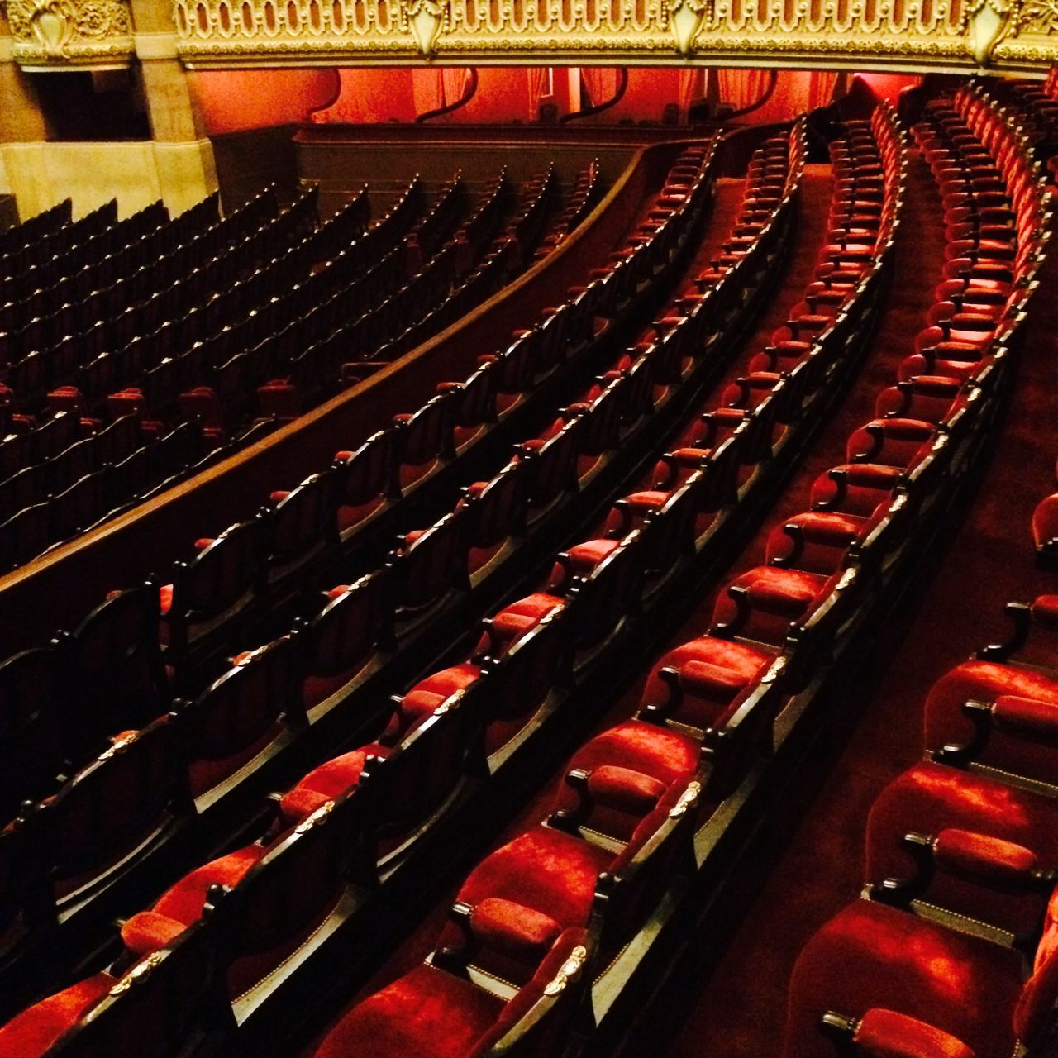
hey which is further back, point column 713, row 544 or the red velvet seat cushion at column 542, row 874
=> Point column 713, row 544.
hey which is further back, point column 82, row 707 or the velvet armrest pad at column 984, row 858
=> Point column 82, row 707.
hey which is further back, point column 1041, row 777 or point column 111, row 548
=> Point column 111, row 548.
Please give distance of the red velvet seat cushion at column 542, row 874 from point column 82, row 707. (in feet)
=> 6.2 ft.
